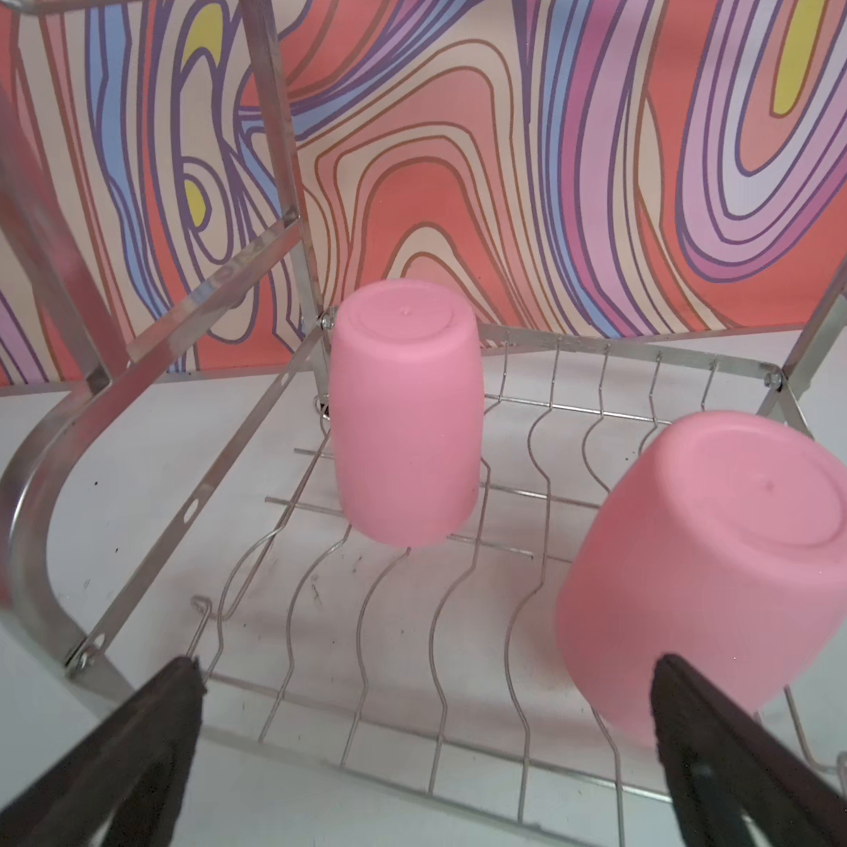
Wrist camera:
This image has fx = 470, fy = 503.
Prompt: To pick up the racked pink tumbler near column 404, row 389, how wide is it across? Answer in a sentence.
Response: The physical width of the racked pink tumbler near column 404, row 389 comes out to 6.7 centimeters.

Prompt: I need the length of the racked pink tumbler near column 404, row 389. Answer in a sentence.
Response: The real-world length of the racked pink tumbler near column 404, row 389 comes to approximately 11.9 centimeters.

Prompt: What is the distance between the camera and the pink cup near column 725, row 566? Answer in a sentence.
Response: From where the picture was taken, the pink cup near column 725, row 566 is about 12.0 centimeters away.

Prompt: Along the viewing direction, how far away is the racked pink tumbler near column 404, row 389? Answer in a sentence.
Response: Relative to the camera, the racked pink tumbler near column 404, row 389 sits at a depth of 18.6 centimeters.

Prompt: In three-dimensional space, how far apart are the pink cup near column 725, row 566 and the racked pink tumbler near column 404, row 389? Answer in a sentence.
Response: The vector from the pink cup near column 725, row 566 to the racked pink tumbler near column 404, row 389 has a length of 11.6 centimeters.

